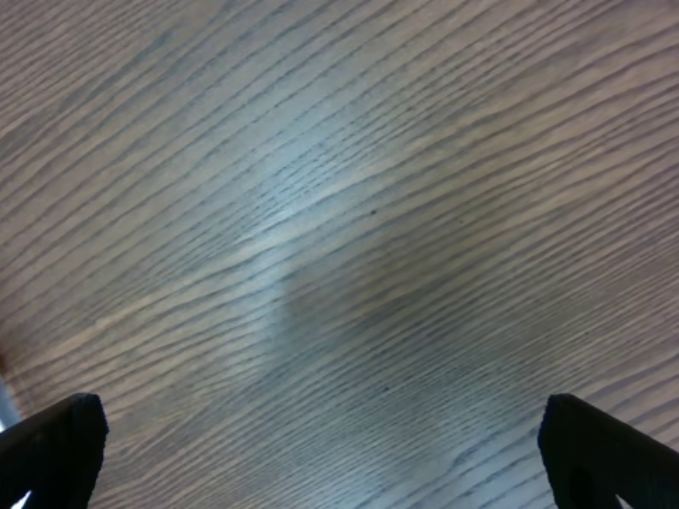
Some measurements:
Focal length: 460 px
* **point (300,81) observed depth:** 246 millimeters
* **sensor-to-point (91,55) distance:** 247 millimeters
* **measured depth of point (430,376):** 257 millimeters
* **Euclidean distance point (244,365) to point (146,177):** 119 millimeters
